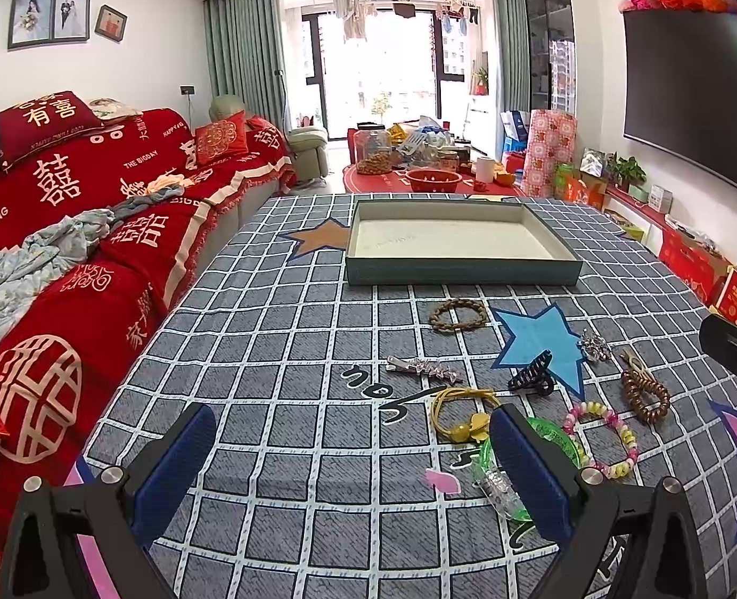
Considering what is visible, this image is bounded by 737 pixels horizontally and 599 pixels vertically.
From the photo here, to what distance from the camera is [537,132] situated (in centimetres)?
222.1

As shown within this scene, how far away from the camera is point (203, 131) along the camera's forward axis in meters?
1.96

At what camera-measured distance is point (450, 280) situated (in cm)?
36.4

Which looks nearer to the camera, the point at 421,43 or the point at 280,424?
the point at 280,424

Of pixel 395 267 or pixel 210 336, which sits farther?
pixel 395 267

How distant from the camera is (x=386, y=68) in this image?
12.693 feet

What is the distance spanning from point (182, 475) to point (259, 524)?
0.397 feet

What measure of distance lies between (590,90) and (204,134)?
3132 mm

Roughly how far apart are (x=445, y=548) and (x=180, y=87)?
11.080ft

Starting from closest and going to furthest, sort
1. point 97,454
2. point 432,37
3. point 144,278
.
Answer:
point 97,454 < point 144,278 < point 432,37

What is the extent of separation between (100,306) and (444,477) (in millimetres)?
852

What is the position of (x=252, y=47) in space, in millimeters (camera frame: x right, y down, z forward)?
(-1163, -2671, 2538)

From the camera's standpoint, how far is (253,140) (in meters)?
2.03

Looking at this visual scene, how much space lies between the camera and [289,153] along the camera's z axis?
7.871 ft

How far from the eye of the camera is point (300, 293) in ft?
1.20

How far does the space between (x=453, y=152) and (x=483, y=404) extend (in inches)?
50.49

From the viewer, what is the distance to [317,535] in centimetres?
15.2

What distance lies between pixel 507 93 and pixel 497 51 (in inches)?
19.55

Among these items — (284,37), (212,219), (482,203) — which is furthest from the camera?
(284,37)

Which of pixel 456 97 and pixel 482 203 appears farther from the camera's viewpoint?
pixel 456 97

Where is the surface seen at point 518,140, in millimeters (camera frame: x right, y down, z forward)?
(1508, -1586, 2755)

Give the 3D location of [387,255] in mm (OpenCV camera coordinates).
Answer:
(25, -57, 426)

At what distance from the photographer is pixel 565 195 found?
7.317 feet
